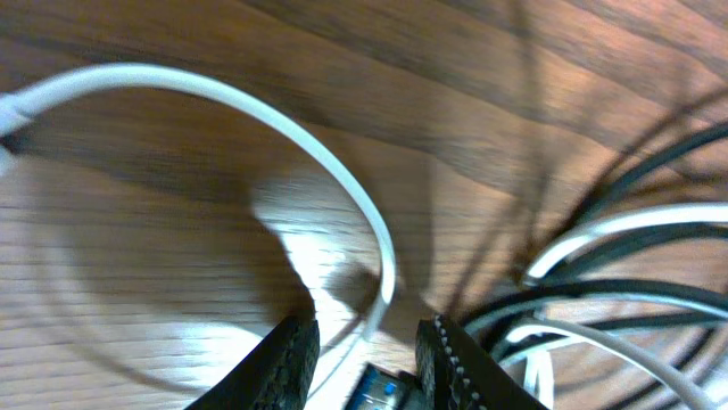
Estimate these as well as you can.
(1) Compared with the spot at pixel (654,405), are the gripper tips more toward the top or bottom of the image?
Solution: Top.
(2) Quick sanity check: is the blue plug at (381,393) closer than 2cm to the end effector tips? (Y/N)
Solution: N.
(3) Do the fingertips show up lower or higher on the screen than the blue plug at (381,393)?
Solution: Higher.
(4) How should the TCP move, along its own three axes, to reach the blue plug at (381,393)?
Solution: Right 0.6cm; down 3.0cm; forward 0.6cm.
